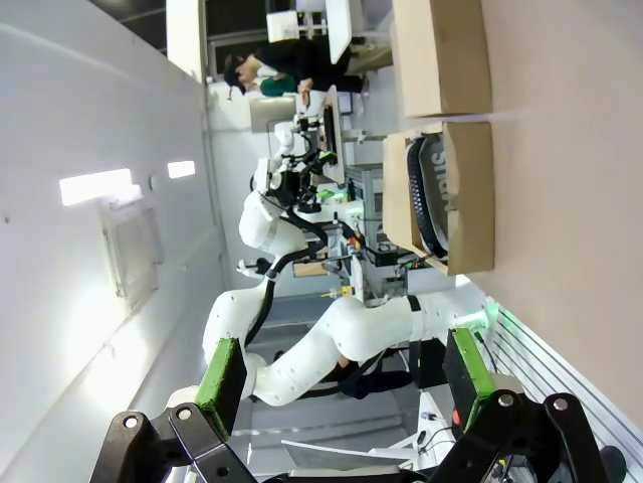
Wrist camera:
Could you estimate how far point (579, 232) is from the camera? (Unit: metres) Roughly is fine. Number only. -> 0.3
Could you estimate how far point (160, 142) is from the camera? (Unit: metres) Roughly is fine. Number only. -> 3.7
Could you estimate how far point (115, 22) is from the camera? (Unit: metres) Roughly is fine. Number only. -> 2.4
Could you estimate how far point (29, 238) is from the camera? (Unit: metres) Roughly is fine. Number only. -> 1.5
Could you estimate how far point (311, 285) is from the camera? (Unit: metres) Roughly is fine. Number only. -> 5.6
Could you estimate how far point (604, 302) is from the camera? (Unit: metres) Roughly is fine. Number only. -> 0.3
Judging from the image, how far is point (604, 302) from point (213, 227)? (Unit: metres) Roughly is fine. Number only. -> 5.8
